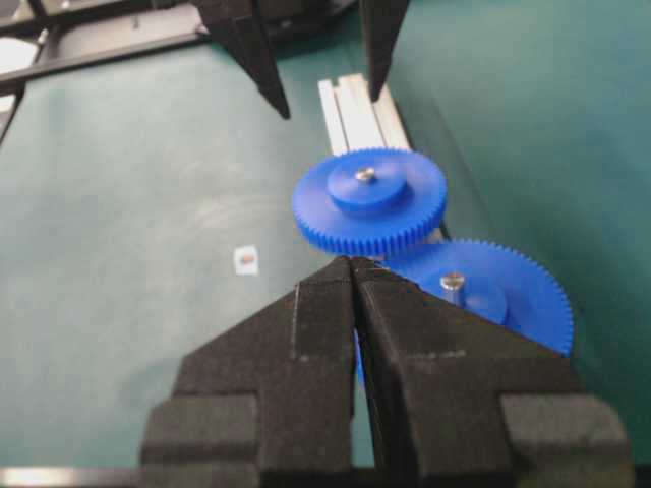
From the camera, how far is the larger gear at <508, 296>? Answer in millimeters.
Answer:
It's roughly 378 mm from the lens.
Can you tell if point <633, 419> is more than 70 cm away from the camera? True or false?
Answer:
false
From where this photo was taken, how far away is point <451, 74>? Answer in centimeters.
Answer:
It's 66.4 cm away.
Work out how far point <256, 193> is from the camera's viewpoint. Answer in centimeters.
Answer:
Its depth is about 57.5 cm.
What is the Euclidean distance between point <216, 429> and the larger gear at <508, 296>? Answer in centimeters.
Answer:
They're about 32.3 cm apart.
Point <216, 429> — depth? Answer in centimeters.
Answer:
About 7.8 cm.
